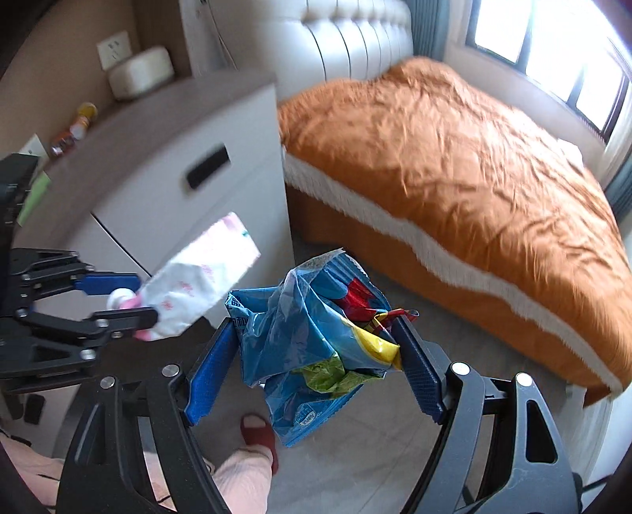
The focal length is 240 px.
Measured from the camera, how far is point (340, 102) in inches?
28.20

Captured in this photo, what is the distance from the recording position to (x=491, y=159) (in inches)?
25.26

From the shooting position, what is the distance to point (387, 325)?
10.0cm

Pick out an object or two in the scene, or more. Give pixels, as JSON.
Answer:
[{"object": "white box", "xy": [140, 71]}, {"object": "wall socket", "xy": [115, 50]}, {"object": "small orange-capped bottle", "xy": [79, 123]}]

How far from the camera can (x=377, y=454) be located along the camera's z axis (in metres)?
0.610

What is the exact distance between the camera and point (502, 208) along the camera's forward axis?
51.5 centimetres

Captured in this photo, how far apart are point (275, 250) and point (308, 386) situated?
22.06 inches

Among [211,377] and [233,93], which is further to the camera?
[233,93]

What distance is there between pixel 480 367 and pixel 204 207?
3.475 feet

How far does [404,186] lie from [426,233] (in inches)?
5.10

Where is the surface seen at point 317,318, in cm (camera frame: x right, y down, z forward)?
(0.1, 2.2, 8.8)

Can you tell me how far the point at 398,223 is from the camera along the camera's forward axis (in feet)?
1.956

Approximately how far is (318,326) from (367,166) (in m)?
0.575

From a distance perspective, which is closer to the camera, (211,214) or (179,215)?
(179,215)

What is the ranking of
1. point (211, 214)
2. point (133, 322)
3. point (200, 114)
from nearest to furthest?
point (133, 322), point (200, 114), point (211, 214)

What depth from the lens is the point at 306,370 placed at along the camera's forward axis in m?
0.088

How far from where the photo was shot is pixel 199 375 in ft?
0.217

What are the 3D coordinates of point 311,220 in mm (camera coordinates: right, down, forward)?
(-7, -136, 825)
